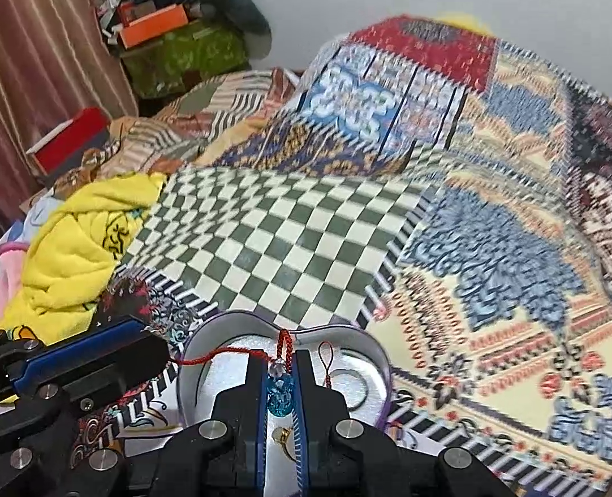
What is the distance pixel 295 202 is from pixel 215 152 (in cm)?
30.7

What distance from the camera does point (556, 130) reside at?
394 millimetres

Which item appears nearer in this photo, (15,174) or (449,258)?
(449,258)

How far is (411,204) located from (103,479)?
222 millimetres

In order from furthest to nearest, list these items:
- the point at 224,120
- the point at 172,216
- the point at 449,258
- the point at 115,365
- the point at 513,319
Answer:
the point at 224,120
the point at 172,216
the point at 449,258
the point at 513,319
the point at 115,365

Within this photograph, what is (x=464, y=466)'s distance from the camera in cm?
6.2

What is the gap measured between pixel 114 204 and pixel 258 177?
246mm

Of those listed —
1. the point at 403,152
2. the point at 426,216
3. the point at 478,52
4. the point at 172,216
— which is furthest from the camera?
the point at 478,52

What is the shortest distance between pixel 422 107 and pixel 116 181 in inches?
17.72

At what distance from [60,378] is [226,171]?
0.271 meters

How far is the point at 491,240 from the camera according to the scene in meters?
0.200

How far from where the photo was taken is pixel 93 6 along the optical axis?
1.192 metres

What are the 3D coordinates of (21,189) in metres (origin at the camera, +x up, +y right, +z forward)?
(0.309, -1.308, 1.212)

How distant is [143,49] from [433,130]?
133.9 centimetres

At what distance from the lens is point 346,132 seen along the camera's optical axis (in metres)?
0.422

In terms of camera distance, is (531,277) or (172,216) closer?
(531,277)

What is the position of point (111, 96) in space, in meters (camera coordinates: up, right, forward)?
(0.783, -0.944, 1.430)

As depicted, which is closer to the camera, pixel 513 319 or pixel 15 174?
pixel 513 319

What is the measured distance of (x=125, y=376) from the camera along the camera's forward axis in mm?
100

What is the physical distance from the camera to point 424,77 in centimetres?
47.4

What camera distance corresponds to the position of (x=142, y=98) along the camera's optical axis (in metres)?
1.516

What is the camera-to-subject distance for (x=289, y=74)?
0.851 m

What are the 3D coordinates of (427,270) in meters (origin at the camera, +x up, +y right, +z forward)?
(-0.011, 0.068, 0.188)
